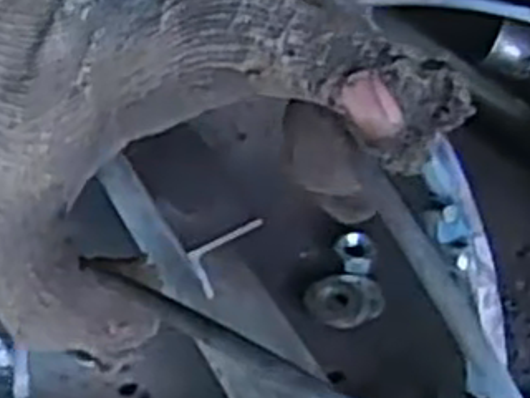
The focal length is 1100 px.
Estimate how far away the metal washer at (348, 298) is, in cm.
45.1
